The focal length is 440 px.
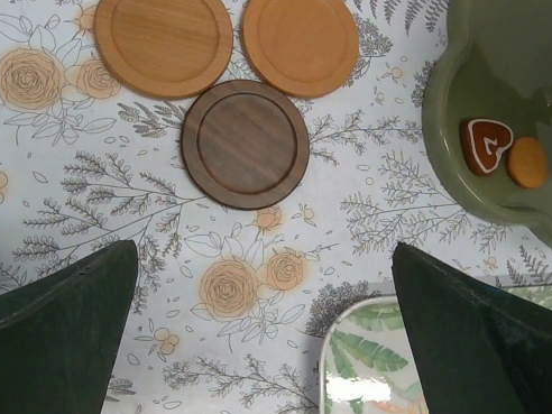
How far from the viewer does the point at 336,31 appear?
326mm

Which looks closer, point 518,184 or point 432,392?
point 432,392

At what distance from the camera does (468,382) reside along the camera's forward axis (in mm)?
96

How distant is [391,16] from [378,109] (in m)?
0.078

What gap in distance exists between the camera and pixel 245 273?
29.9 centimetres

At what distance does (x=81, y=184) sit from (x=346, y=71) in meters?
0.201

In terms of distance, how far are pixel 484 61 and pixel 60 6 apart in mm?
324

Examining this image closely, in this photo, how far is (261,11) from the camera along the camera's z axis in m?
0.308

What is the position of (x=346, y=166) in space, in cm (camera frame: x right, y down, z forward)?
(5.2, -3.0, 32.7)

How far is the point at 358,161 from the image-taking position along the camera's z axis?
1.084ft

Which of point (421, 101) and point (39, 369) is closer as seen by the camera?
point (39, 369)

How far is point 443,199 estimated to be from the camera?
0.351m

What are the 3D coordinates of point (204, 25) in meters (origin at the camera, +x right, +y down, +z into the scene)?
(-0.048, -0.123, 0.295)

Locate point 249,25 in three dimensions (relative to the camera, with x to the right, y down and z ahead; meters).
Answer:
(-0.018, -0.127, 0.305)

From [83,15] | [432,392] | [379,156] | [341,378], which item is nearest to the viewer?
[432,392]

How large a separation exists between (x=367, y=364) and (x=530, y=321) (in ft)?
0.828

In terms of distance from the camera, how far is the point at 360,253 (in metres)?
0.326

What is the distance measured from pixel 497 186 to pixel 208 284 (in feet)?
0.810

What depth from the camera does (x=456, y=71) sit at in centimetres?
34.5

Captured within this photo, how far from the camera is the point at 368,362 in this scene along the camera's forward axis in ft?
1.044

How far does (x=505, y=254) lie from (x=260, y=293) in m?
0.212

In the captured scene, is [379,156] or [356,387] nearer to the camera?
[356,387]

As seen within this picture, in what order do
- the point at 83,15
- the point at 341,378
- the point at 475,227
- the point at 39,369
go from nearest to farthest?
1. the point at 39,369
2. the point at 83,15
3. the point at 341,378
4. the point at 475,227
